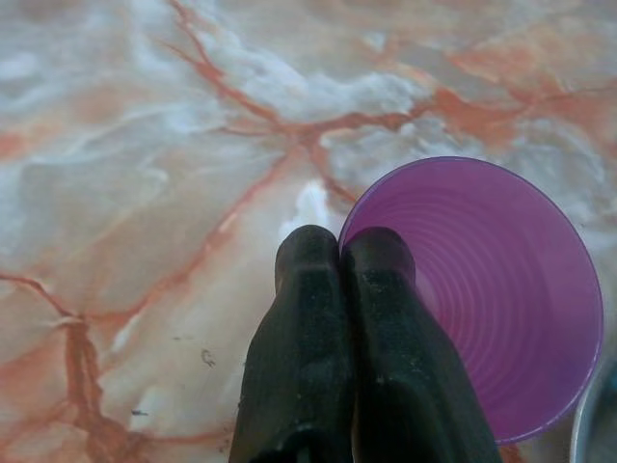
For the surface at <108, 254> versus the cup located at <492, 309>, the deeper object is the surface at <108, 254>.
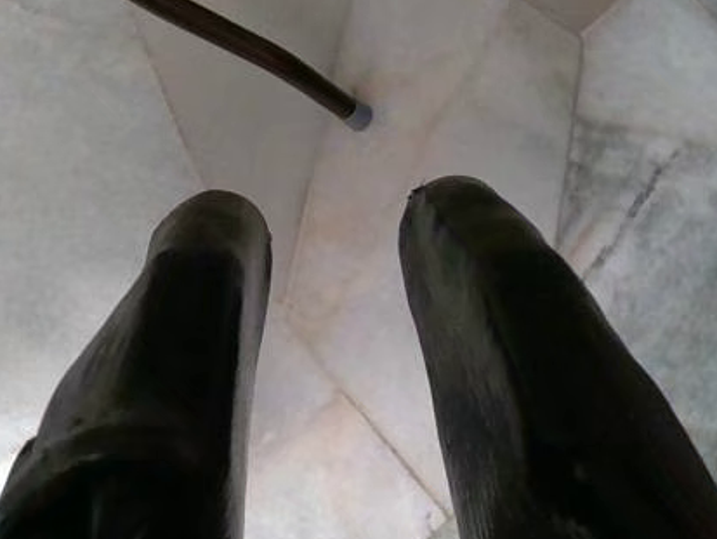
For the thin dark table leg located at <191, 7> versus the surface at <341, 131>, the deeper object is the surface at <341, 131>.
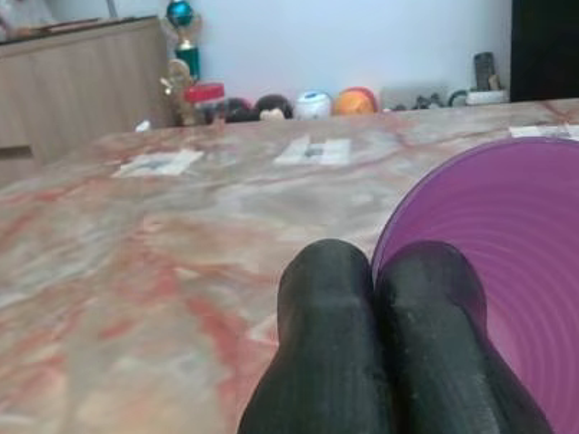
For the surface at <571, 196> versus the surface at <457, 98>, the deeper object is the surface at <457, 98>.
